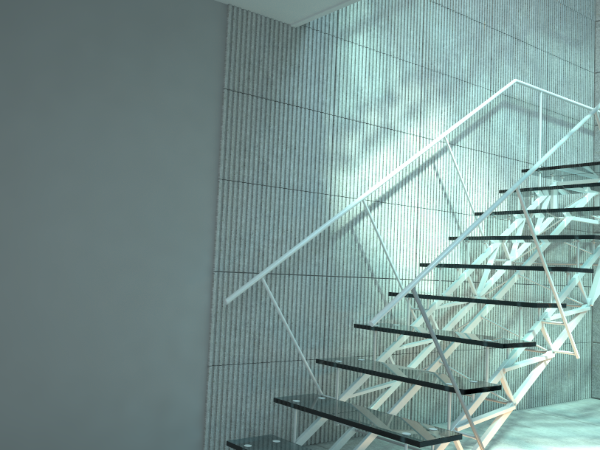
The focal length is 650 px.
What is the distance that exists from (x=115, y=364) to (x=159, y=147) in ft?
2.90

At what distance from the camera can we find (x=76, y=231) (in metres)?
2.46

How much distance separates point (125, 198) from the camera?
259 centimetres

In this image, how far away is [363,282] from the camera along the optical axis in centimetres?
339

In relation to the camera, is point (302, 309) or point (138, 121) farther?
point (302, 309)

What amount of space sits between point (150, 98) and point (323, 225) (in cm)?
99

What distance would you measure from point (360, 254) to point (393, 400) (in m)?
0.81

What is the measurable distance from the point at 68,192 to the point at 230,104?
0.83m

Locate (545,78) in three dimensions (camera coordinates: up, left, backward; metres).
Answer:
(1.02, -1.70, -4.55)

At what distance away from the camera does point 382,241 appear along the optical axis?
335 cm

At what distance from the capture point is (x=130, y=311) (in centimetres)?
259

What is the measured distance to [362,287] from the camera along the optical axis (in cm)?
338

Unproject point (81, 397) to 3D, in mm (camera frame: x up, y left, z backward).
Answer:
(-650, 824, -2462)

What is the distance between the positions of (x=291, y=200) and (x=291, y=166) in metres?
0.16

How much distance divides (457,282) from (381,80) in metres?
1.16

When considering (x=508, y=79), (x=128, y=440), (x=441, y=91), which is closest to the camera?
(x=128, y=440)

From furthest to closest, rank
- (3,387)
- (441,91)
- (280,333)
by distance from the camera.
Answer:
(441,91) > (280,333) > (3,387)

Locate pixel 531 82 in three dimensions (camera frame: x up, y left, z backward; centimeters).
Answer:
(97, -157, -443)

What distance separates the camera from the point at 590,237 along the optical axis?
3.04 metres

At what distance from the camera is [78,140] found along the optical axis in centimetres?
248

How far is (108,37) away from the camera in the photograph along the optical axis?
2.56m

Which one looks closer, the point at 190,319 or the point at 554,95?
the point at 190,319
